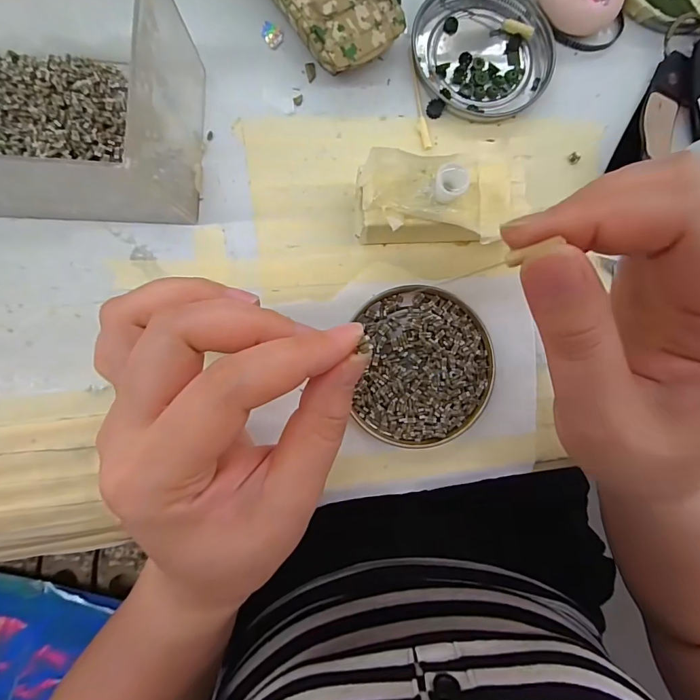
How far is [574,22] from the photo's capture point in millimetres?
204

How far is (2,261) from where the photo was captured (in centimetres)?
22.2

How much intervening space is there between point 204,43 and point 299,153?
3.10 inches

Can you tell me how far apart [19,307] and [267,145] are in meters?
0.146

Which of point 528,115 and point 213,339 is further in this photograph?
point 528,115

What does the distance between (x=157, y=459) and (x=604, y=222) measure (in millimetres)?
137

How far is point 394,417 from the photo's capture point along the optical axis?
8.33 inches

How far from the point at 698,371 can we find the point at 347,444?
0.148 m

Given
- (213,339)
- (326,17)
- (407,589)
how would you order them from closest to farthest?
(213,339) → (326,17) → (407,589)

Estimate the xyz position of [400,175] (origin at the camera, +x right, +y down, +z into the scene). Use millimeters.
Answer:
(24, -81, 184)

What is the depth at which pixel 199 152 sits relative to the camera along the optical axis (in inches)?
8.56

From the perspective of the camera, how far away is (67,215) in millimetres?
215

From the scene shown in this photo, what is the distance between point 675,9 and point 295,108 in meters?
0.237

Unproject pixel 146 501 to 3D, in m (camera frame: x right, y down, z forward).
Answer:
(-0.057, 0.042, 0.131)

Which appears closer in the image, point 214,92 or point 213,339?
point 213,339

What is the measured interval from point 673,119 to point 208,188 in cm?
26.1

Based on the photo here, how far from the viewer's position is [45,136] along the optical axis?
208 millimetres

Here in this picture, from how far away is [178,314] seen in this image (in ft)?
0.442

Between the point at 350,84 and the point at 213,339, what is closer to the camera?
the point at 213,339

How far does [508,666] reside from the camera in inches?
8.07

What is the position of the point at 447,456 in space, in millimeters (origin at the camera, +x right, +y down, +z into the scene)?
(53, 55, 219)

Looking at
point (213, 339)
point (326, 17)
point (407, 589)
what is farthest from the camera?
point (407, 589)

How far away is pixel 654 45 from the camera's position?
21.4cm
